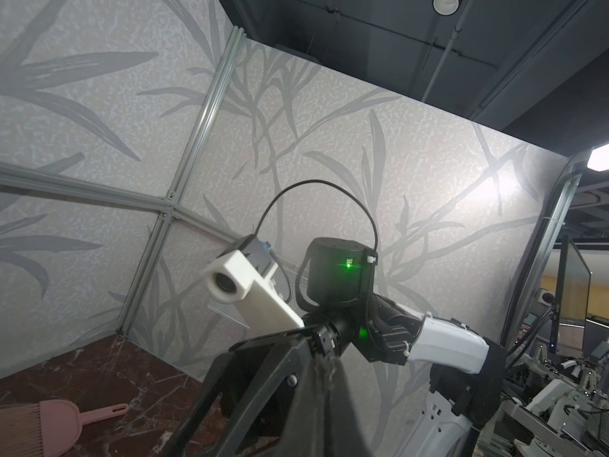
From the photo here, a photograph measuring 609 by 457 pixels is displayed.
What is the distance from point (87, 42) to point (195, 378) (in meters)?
0.797

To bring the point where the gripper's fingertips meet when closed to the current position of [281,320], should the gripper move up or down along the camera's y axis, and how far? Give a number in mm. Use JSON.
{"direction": "down", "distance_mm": 21}

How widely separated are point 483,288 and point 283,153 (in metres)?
0.691

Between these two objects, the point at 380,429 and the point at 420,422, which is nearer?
the point at 420,422

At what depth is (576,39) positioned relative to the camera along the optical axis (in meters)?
1.810

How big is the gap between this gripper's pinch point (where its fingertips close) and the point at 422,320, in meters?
0.281

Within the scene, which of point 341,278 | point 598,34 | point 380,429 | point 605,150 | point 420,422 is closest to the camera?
point 341,278

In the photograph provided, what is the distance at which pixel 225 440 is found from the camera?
0.464 ft

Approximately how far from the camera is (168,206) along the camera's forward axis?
826 mm

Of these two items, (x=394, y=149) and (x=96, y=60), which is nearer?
(x=96, y=60)

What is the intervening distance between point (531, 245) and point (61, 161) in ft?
3.664

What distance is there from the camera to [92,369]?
2.153 ft

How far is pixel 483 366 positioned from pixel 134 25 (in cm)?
90.6

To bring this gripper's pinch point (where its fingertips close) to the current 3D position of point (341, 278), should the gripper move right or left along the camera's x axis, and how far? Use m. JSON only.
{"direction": "right", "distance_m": 0.031}

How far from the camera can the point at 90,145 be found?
0.589m

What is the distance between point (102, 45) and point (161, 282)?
601 millimetres

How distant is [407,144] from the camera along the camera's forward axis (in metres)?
0.737

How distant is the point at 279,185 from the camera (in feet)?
2.649

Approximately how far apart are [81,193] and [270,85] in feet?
1.859

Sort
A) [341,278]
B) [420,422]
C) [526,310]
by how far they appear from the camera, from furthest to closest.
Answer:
1. [526,310]
2. [420,422]
3. [341,278]

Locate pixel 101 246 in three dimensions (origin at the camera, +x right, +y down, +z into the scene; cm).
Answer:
(-51.9, 4.3, 70.6)

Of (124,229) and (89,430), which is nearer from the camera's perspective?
(89,430)

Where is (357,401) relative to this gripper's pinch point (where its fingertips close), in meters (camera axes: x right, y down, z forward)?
(0.148, 0.417, 0.637)

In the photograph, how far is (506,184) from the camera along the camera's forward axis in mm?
679

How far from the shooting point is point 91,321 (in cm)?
76.2

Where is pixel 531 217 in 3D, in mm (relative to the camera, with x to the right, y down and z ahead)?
(632, -29, 662)

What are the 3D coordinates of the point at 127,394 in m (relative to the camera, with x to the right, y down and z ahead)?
(-0.403, 0.357, 0.625)
